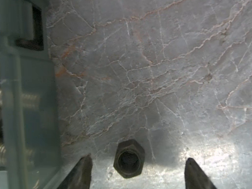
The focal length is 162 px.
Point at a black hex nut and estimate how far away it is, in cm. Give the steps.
Pixel: (129, 162)
Endpoints: (115, 155), (144, 161)
Size in pixels = √((144 − 115)² + (161 − 155)²) = 30 px
Real size ≈ 2.1 cm
Depth = focal length × real size ÷ size in pixels = 162 × 2.1 ÷ 30 = 11.3 cm
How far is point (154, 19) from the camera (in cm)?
12.3
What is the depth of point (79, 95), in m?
0.125
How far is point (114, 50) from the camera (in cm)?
12.4
